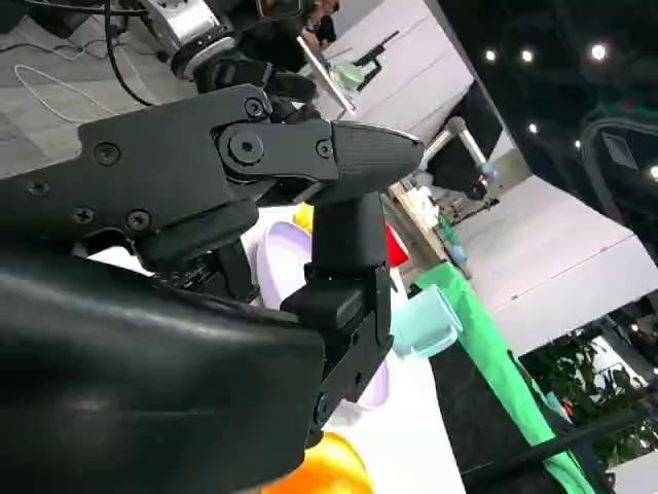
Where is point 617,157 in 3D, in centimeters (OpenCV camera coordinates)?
(276.8, -89.3, 383.4)

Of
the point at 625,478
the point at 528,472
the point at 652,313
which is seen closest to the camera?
the point at 528,472

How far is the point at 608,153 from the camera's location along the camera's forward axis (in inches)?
153.92

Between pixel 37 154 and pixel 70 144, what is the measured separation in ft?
0.501

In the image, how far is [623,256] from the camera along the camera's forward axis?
2445 mm

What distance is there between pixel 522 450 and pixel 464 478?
0.403 feet

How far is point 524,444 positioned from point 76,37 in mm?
2132

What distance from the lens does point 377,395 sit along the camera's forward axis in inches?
14.33

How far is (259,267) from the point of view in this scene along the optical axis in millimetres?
345

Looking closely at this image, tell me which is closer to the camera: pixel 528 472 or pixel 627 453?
pixel 528 472

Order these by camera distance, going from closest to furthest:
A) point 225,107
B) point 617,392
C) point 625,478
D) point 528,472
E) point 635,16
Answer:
point 225,107 → point 528,472 → point 625,478 → point 635,16 → point 617,392

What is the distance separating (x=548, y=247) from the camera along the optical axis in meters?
2.696

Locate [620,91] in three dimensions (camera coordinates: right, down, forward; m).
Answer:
(2.421, -1.330, 3.316)

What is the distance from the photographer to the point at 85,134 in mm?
65

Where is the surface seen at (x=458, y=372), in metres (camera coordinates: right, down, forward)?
(0.306, 0.289, 0.957)

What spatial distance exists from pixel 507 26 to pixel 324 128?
460.0 cm

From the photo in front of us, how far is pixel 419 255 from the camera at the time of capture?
2.454 m

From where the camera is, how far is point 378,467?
332 mm

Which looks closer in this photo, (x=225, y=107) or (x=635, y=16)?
(x=225, y=107)

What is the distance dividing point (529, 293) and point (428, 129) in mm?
1404

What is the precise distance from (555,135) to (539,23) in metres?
1.241

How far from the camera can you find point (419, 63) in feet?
9.429

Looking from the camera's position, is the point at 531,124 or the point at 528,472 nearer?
the point at 528,472
